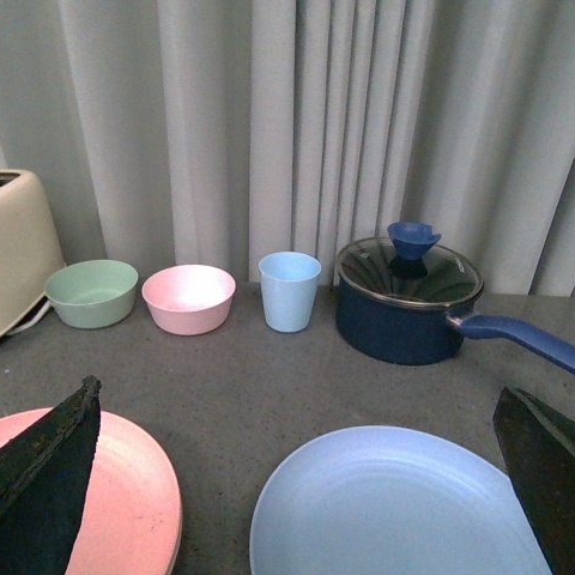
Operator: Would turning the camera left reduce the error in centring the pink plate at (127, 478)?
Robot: Yes
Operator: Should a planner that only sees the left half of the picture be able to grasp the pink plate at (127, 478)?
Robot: Yes
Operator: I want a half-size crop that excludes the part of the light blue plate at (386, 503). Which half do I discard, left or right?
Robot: Right
